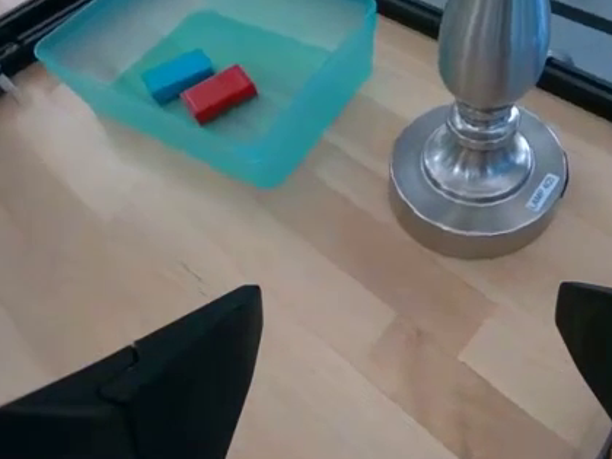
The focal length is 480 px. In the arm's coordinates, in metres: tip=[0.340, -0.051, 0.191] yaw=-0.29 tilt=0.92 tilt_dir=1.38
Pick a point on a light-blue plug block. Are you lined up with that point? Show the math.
Light-blue plug block: at (187, 69)
Where the gripper would land if lowered straight down: (430, 436)
Offset right in the image ≈ -0.212 m
Offset up in the image ≈ 0.322 m
Image right, in the arm's axes = (cos(yaw), sin(yaw)) = (cos(-0.29), sin(-0.29)) = (0.958, -0.286)
Image up, in the arm's axes = (-sin(yaw), cos(yaw)) = (0.286, 0.958)
Move = offset right · image right + offset up · image up = -0.212 · (0.958, -0.286) + 0.322 · (0.286, 0.958) = (-0.111, 0.369) m
New position = tip + move = (0.340, -0.051) + (-0.111, 0.369) = (0.229, 0.318) m
Length of the move = √((-0.111)² + 0.369²) = 0.385 m
Lined up (within 0.02 m)? 0.385 ≥ 0.02, so no
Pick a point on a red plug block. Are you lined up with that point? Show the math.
Red plug block: at (225, 89)
Where the gripper would land if lowered straight down: (430, 436)
Offset right in the image ≈ -0.169 m
Offset up in the image ≈ 0.290 m
Image right, in the arm's axes = (cos(yaw), sin(yaw)) = (cos(-0.29), sin(-0.29)) = (0.958, -0.286)
Image up, in the arm's axes = (-sin(yaw), cos(yaw)) = (0.286, 0.958)
Move = offset right · image right + offset up · image up = -0.169 · (0.958, -0.286) + 0.290 · (0.286, 0.958) = (-0.079, 0.326) m
New position = tip + move = (0.340, -0.051) + (-0.079, 0.326) = (0.261, 0.275) m
Length of the move = √((-0.079)² + 0.326²) = 0.335 m
Lined up (within 0.02 m)? 0.335 ≥ 0.02, so no
